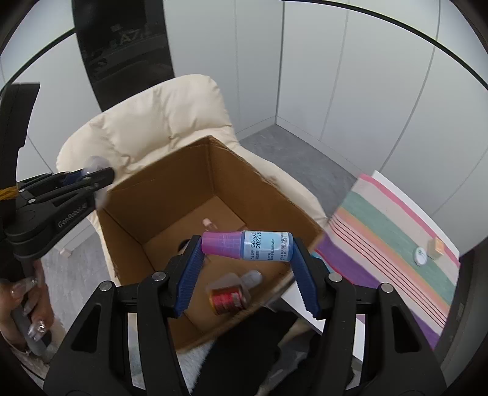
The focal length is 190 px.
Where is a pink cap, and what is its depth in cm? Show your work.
Position in the image: (219, 244)
Edge pixels: (201, 242), (241, 245)
Size in the image = √((241 - 201)² + (245 - 242)²) = 40 px
True size ≈ 2.5 cm
Depth = focal length × true size / size in the image = 190 × 2.5 / 40 = 11.9 cm
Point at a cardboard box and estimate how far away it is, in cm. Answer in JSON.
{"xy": [156, 209], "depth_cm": 40.9}
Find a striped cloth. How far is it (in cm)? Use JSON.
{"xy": [373, 234], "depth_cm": 41.7}
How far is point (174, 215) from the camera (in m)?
0.470
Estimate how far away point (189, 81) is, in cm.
44.0
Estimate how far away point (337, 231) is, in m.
0.430
